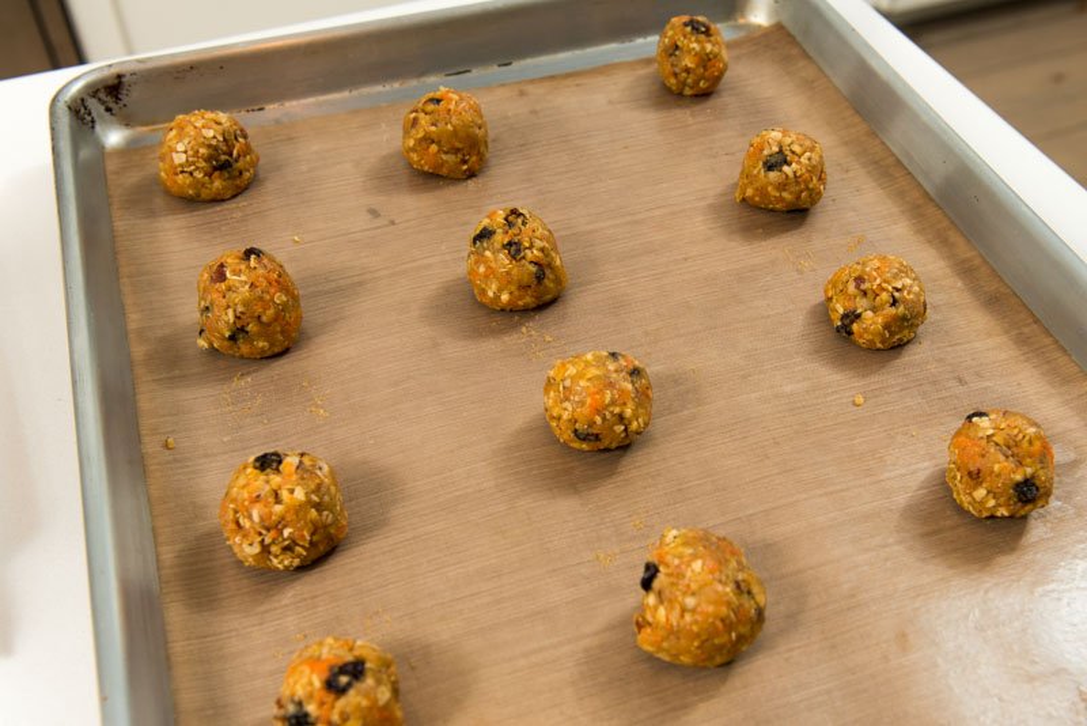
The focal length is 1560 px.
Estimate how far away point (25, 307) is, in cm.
60.5
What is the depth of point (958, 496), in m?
0.52
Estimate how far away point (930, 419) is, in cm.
54.7
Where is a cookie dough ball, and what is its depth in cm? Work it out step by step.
Pixel: (699, 600)
Endpoints: (695, 529), (703, 666)
Apparent size = √((703 - 695)² + (666 - 529)²) = 137 px
True size ≈ 4.2 cm
Distance from the camera = focal length × true size / apparent size = 1560 × 4.2 / 137 = 47.8 cm
